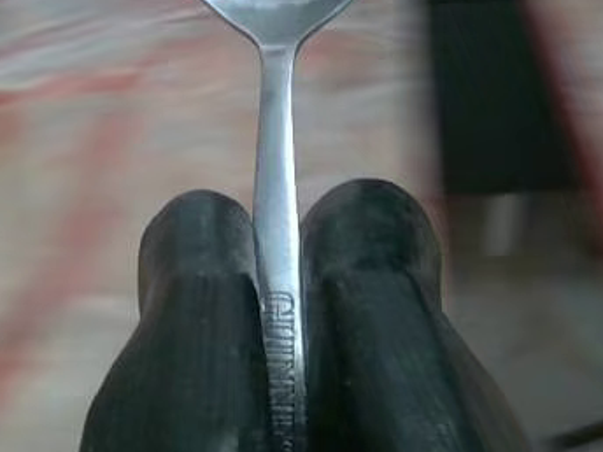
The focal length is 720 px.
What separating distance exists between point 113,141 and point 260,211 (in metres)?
0.28

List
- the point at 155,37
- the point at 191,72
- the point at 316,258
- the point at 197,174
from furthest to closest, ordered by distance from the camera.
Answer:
the point at 155,37 > the point at 191,72 > the point at 197,174 > the point at 316,258

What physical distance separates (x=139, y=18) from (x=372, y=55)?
0.20 m

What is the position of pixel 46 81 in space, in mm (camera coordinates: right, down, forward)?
(-167, -94, 448)

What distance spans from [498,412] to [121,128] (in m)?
0.34

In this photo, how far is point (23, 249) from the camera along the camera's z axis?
294mm

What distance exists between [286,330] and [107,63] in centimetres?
41.2

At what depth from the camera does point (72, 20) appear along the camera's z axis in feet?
1.80

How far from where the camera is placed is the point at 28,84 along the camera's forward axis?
0.45 metres

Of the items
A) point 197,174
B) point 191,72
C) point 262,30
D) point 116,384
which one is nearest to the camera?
point 116,384

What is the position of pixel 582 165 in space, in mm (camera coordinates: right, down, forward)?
(120, -26, 318)

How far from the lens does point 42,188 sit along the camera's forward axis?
1.098 ft

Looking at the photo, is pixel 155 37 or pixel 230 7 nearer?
pixel 230 7

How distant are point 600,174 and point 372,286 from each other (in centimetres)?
25.1

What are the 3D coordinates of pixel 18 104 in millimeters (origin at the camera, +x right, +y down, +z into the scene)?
(-175, -75, 422)

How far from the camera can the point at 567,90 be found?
1.174ft

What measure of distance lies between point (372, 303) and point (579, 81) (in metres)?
0.33

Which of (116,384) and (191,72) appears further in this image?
(191,72)

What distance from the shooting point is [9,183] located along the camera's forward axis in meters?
0.34

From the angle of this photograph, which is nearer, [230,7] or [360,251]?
[360,251]

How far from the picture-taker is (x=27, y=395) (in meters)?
0.23

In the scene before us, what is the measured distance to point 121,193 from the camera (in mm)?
325

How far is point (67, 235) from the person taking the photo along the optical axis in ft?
0.98
